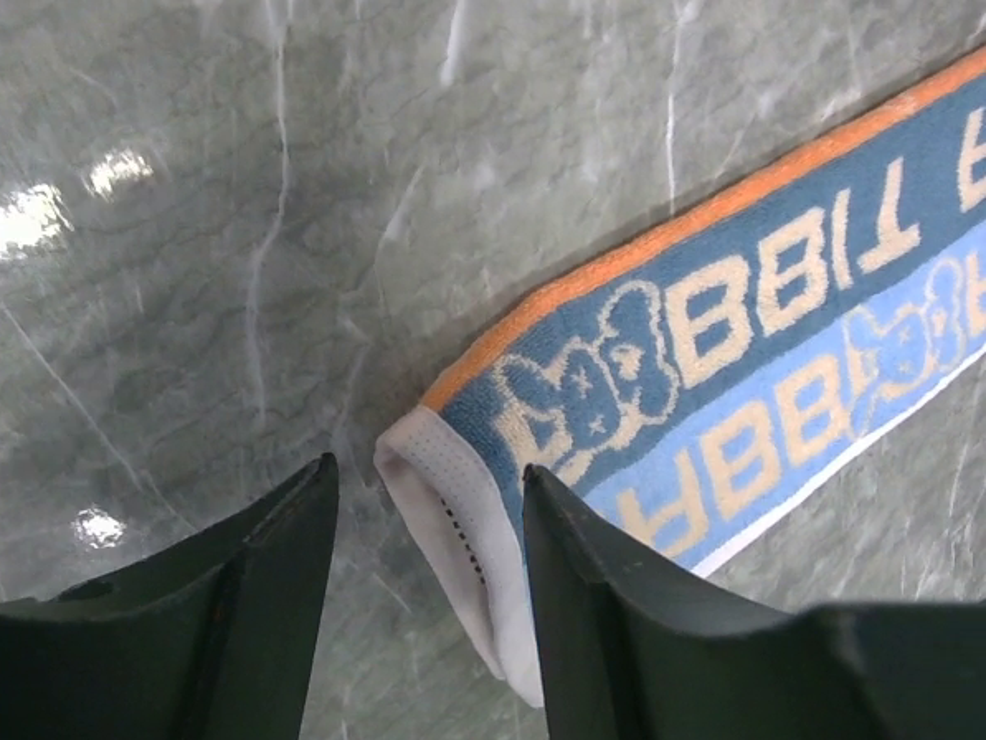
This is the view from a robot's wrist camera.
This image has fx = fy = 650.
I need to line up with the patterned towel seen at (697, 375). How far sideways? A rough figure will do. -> 9 cm right to line up with the patterned towel.
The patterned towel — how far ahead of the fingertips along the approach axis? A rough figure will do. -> 7 cm forward.
